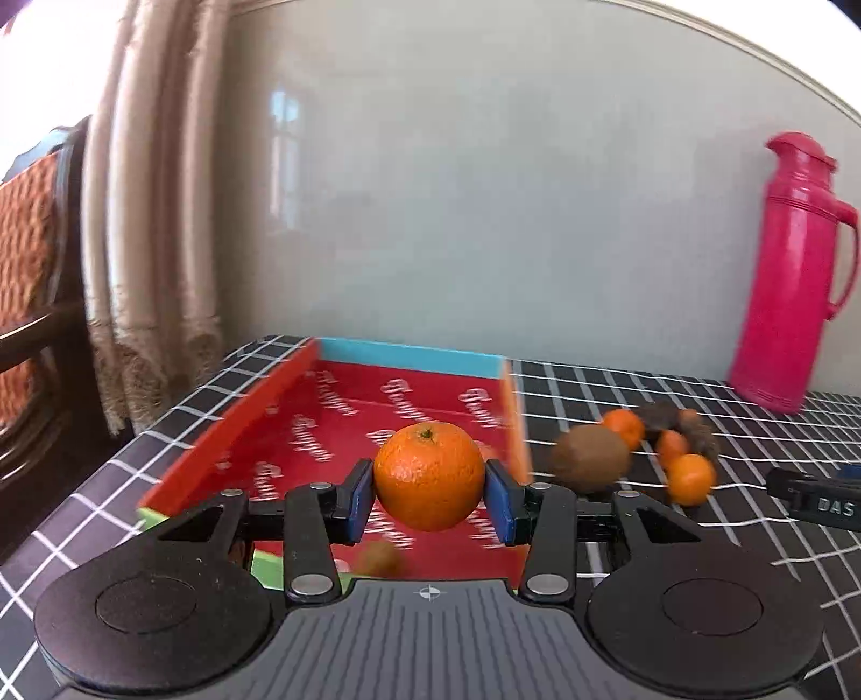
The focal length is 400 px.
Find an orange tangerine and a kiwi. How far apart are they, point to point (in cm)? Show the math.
Orange tangerine: at (429, 474), depth ≈ 12.0 cm
Kiwi: at (592, 458), depth ≈ 24.3 cm
Difference across the image ≈ 10.8 cm
Depth difference = 24.3 - 12.0 = 12.3 cm
Total distance = √(difference across the image² + depth difference²) = √(10.8² + 12.3²) = 16.4 cm
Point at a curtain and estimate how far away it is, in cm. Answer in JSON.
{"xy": [151, 226], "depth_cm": 41.1}
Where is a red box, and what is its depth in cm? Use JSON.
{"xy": [345, 415], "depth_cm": 33.2}
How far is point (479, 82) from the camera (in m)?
0.412
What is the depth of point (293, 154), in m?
0.472
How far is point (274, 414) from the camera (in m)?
0.270
